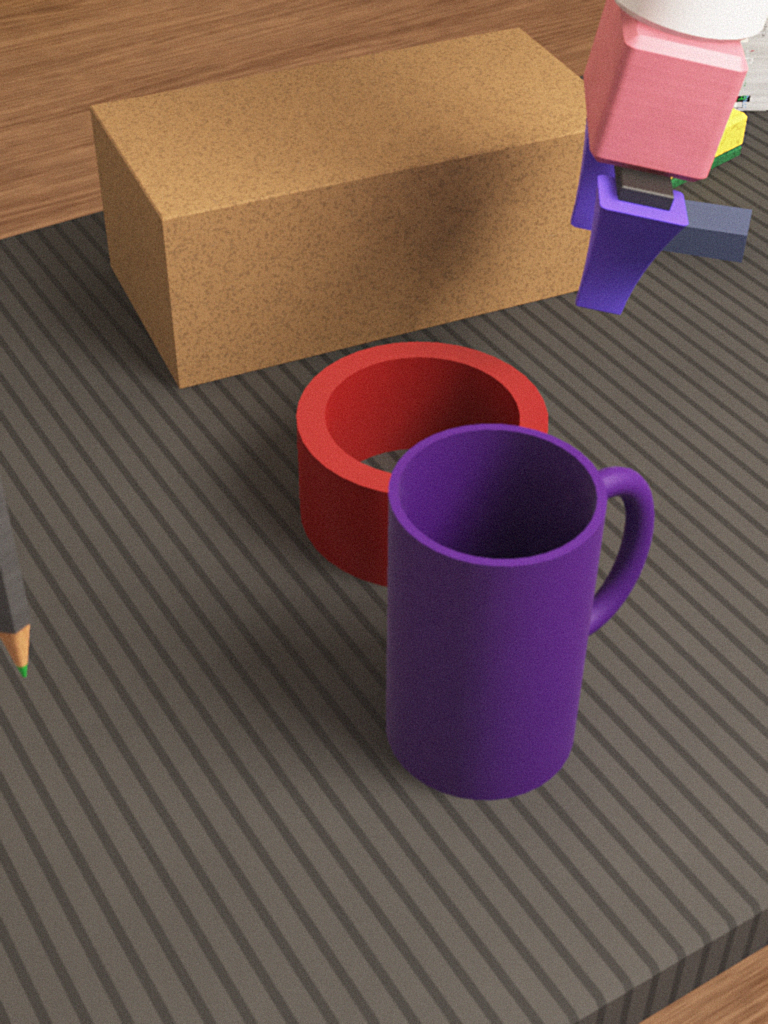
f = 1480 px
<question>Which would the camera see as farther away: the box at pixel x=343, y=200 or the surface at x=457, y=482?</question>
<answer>box at pixel x=343, y=200</answer>
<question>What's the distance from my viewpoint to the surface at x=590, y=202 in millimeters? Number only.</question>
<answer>611</answer>
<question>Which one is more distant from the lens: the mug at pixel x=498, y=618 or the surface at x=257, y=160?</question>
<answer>surface at x=257, y=160</answer>
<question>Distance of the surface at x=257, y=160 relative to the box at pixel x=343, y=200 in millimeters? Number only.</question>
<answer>43</answer>
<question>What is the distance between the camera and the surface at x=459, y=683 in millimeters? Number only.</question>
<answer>461</answer>
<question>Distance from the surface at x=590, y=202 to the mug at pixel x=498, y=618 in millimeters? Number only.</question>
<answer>239</answer>
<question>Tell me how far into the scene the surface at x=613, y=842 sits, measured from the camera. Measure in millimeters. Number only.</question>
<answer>485</answer>
